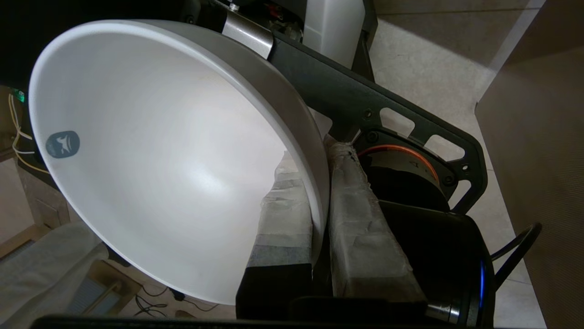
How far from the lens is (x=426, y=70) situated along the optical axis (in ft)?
2.027

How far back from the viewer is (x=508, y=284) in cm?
82.3

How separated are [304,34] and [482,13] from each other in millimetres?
352

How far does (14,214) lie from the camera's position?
1.556 meters

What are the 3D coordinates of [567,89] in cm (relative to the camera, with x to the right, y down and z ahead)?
(30.8, -8.7, 32.9)

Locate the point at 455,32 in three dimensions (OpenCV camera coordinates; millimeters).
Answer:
(311, -260, 563)

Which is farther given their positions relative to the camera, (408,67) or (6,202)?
(6,202)

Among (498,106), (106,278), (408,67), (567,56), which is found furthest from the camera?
(106,278)

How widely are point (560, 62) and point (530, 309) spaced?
0.773m

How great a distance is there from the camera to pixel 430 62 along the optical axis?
1.995 feet

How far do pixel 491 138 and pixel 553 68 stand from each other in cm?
12.5

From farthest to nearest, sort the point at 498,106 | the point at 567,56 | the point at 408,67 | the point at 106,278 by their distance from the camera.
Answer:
1. the point at 106,278
2. the point at 408,67
3. the point at 498,106
4. the point at 567,56

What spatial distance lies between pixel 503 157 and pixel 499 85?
0.599 ft

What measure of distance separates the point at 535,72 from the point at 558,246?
272mm

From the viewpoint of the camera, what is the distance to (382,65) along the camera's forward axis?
2.113 ft

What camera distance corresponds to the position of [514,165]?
0.369m

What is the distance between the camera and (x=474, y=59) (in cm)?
57.5

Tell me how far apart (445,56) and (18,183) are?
1869 mm

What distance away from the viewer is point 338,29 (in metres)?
0.425

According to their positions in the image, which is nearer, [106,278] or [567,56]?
[567,56]

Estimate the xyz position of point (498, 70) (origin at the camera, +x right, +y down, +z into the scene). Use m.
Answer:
(0.401, -0.189, 0.571)

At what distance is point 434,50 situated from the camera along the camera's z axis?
594 mm

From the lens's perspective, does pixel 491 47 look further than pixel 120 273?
No
